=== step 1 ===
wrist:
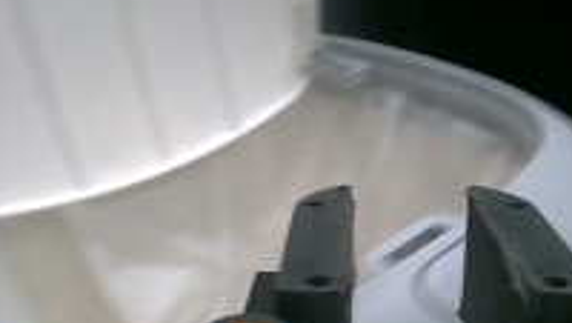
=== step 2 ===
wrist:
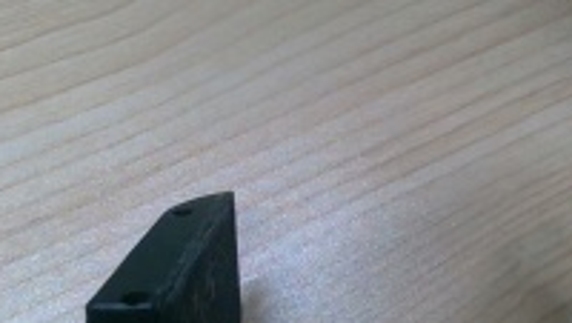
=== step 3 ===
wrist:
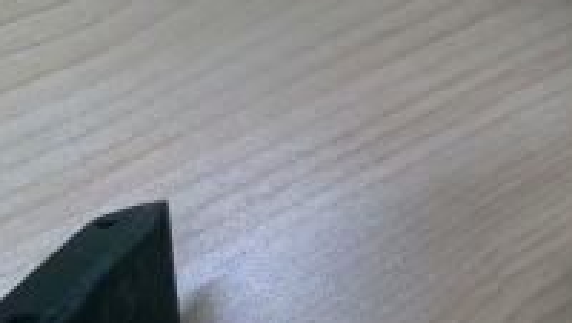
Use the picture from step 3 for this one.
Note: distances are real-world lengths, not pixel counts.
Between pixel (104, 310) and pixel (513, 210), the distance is 0.2 feet.
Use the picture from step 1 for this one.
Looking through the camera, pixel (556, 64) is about 4.5 feet away.
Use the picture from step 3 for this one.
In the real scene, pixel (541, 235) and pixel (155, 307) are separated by 0.2 feet, point to point.
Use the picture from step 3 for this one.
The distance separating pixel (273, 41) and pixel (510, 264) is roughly 0.2 feet.
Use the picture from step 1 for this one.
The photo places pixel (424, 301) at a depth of 0.4 feet.
